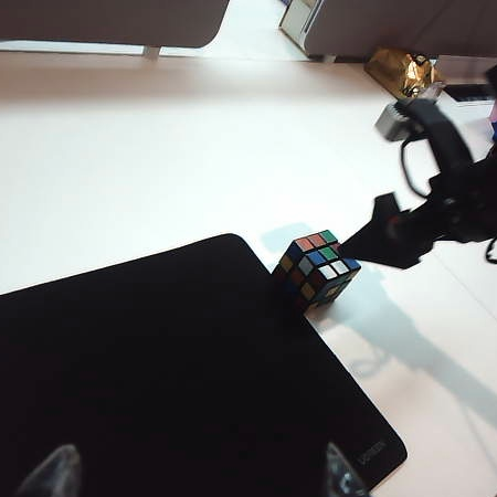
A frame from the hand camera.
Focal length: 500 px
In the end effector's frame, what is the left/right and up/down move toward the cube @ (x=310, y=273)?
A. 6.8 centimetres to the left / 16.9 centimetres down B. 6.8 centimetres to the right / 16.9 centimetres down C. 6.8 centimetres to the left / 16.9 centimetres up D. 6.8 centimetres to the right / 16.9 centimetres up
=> B. 6.8 centimetres to the right / 16.9 centimetres down
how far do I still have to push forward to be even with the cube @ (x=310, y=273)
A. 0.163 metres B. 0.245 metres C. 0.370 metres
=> C. 0.370 metres
